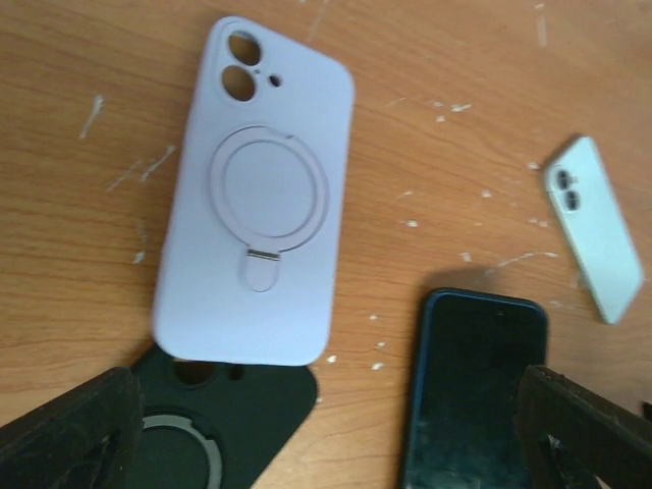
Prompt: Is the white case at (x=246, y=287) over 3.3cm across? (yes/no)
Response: yes

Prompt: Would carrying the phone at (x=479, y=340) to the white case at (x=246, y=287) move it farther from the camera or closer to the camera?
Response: closer

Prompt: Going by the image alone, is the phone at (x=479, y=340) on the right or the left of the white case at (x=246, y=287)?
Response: right

